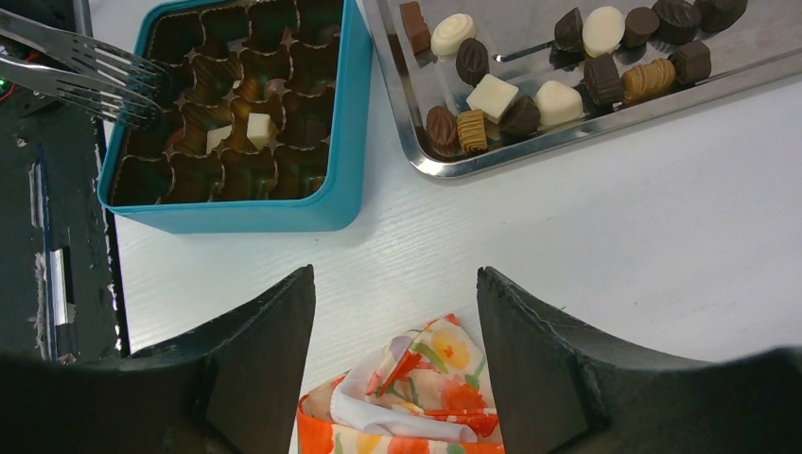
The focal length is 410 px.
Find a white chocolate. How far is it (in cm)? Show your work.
Pixel: (491, 98)
Opposite edges: (476, 87), (508, 107)
Size in the image = √((508 − 476)² + (107 − 87)²) = 38 px
Actual size ≈ 2.8 cm
Distance = focal length × actual size / size in the image = 410 × 2.8 / 38 = 30.2 cm
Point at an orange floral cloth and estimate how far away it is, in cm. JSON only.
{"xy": [429, 380], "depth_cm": 25.3}
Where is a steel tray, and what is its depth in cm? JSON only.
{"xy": [756, 49], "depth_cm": 27.7}
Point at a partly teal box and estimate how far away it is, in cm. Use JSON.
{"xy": [324, 212], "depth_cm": 27.3}
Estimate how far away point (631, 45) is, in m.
0.29
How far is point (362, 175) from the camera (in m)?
0.31
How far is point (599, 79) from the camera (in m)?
0.28
